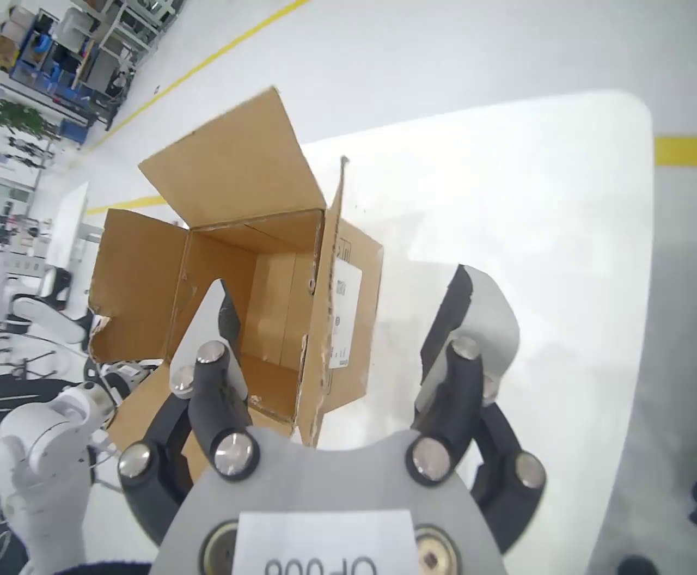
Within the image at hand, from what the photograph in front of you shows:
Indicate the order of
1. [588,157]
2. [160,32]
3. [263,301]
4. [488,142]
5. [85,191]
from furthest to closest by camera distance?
[160,32]
[85,191]
[263,301]
[488,142]
[588,157]

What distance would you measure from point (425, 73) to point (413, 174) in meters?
1.09

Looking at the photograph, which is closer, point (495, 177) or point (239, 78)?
point (495, 177)

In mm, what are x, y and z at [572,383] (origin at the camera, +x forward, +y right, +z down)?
(263, 256, 114)

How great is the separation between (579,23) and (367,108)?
0.89m

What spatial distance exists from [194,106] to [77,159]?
4.58 metres

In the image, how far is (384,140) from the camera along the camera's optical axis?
44.7 centimetres

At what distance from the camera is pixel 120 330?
1.241 feet

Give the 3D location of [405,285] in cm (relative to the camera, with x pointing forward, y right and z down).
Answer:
(38.7, 10.1, 1.2)

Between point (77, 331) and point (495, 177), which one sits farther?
point (77, 331)

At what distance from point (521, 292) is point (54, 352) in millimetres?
5036

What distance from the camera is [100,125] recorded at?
440.9 centimetres

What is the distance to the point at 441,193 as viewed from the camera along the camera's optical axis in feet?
1.24

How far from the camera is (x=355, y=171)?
18.58 inches

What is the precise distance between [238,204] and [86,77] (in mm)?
5636

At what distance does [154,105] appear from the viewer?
3.02 metres

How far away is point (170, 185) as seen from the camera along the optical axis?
0.39 m

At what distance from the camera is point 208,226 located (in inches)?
16.98

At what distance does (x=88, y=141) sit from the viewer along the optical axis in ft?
15.37

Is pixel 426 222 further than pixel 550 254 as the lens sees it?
Yes

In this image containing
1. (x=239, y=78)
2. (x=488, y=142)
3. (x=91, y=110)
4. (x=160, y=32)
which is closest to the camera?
(x=488, y=142)

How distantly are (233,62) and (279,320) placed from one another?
2617 mm

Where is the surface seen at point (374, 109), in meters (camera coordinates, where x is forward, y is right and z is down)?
(1.255, 0.186, -0.826)
